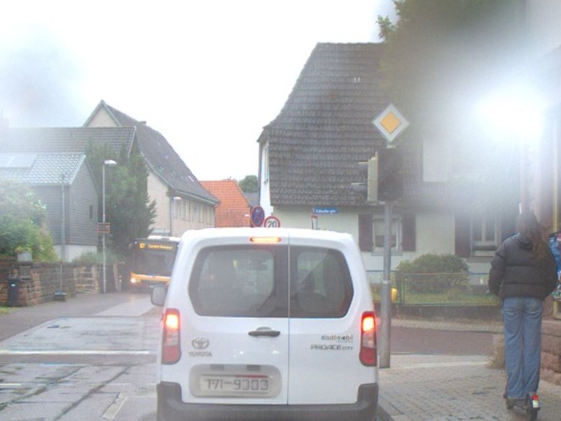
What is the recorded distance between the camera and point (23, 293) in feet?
124

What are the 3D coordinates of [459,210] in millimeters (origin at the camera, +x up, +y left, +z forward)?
(7, -6450, 41276)

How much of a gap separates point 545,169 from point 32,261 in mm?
30600

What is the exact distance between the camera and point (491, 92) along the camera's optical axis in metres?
33.6

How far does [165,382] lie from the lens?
8824 mm

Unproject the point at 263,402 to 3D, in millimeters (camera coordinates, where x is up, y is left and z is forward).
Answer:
(-1389, 131, 8707)

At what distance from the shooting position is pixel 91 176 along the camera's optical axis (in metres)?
62.7

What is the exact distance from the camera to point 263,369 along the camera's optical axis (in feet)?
28.7

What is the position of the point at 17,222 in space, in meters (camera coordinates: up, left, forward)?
(-0.44, 9.72, 43.21)

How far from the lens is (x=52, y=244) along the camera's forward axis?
48472 millimetres

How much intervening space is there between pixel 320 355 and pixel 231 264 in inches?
37.2

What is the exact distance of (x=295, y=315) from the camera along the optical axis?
28.8 feet

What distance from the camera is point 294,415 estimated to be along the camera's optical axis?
8.66 meters

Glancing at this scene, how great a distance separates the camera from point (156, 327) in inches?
345

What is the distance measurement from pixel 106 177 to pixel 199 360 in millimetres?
58741
